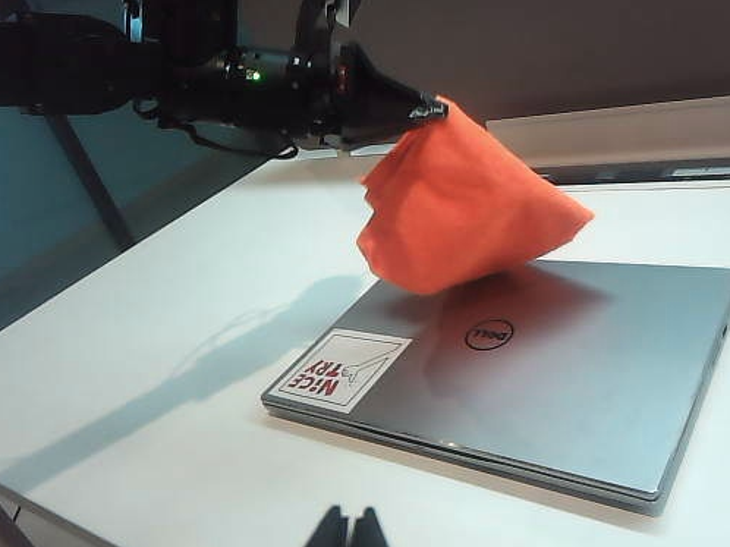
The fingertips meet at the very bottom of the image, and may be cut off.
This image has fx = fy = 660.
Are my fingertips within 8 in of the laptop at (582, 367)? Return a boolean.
false
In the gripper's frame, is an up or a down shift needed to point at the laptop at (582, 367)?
down
